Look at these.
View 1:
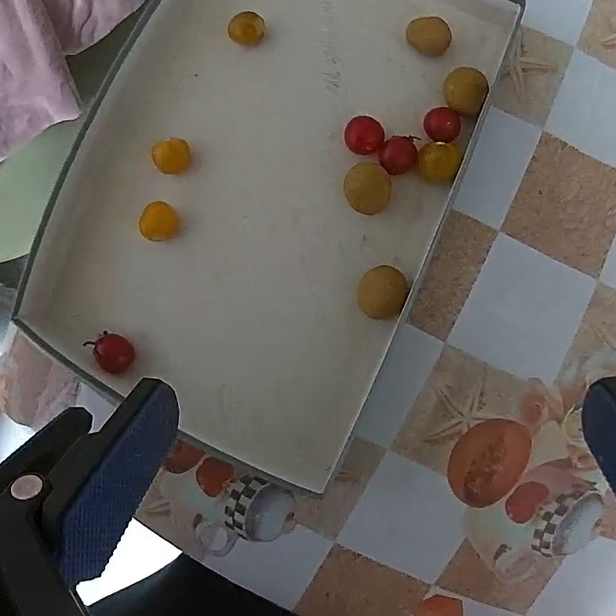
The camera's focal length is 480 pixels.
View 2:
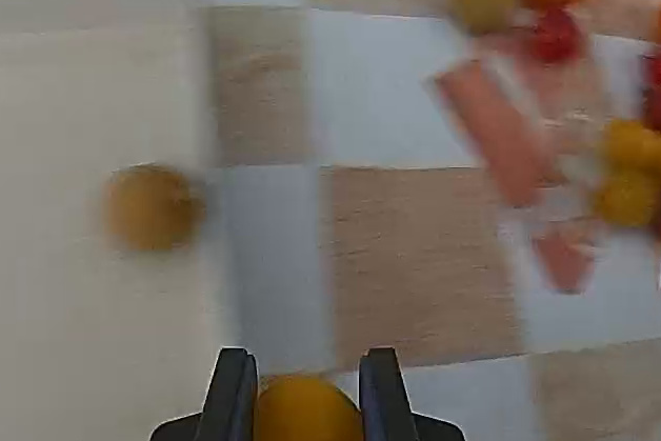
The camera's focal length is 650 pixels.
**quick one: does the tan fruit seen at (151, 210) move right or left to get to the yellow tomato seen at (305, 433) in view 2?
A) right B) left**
A

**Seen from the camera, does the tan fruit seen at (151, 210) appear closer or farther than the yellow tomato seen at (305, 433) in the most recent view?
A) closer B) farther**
B

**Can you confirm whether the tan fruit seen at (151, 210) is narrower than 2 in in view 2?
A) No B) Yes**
B

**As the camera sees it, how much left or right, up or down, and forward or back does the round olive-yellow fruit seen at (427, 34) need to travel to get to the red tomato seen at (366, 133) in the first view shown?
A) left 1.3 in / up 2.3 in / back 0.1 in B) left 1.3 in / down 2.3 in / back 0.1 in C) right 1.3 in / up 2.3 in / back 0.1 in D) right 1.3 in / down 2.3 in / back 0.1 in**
B

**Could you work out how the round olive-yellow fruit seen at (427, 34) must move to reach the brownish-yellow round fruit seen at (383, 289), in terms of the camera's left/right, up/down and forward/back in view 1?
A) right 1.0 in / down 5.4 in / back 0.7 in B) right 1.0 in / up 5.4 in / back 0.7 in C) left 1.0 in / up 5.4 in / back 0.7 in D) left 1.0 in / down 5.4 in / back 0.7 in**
D

